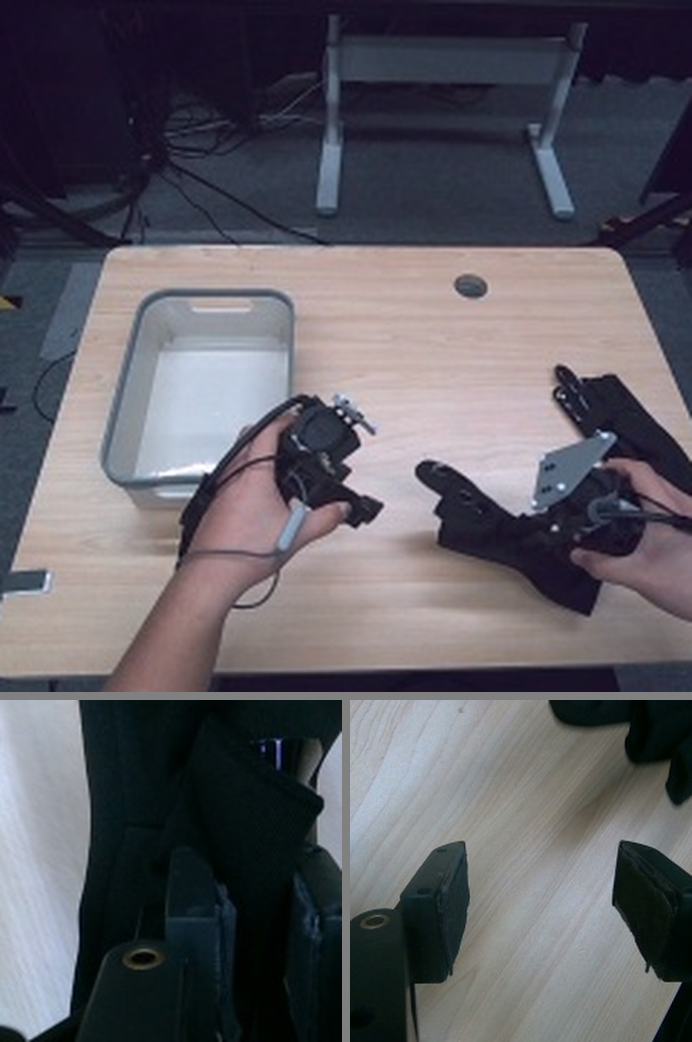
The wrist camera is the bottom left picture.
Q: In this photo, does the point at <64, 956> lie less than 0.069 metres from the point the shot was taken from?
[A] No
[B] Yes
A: A
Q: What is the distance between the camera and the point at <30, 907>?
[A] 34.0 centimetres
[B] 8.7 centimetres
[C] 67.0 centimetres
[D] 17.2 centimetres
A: D
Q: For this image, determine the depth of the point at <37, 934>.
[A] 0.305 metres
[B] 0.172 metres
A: B
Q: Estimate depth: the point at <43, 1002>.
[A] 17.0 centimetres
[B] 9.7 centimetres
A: A
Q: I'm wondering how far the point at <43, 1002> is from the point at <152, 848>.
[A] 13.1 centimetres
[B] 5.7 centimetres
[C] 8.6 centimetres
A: C
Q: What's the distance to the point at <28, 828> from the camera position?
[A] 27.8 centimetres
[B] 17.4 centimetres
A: B
